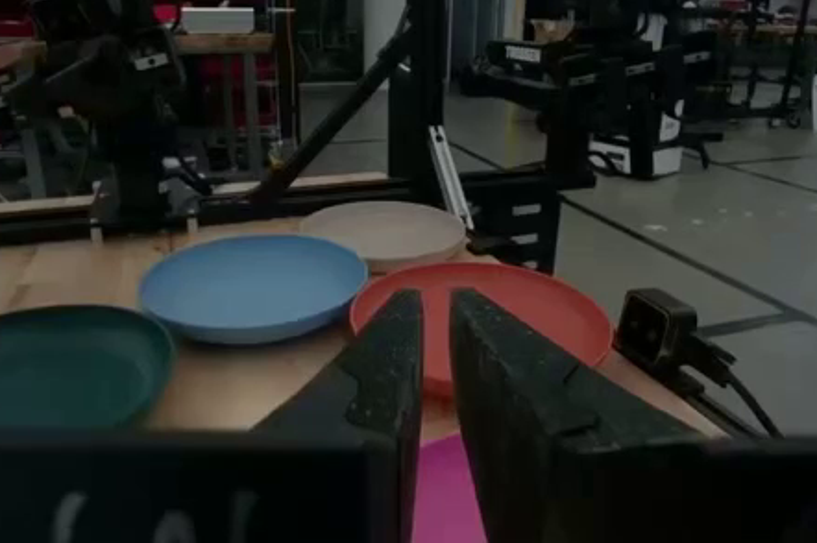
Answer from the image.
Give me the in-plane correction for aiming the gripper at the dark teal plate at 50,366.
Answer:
26.0 centimetres left, 19.6 centimetres down.
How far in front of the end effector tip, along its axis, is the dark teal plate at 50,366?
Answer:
Around 27.3 centimetres.
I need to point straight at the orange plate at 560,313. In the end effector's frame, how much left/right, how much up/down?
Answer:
12.7 centimetres right, 18.5 centimetres down.
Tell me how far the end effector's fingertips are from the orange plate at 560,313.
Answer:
Around 40.4 centimetres.
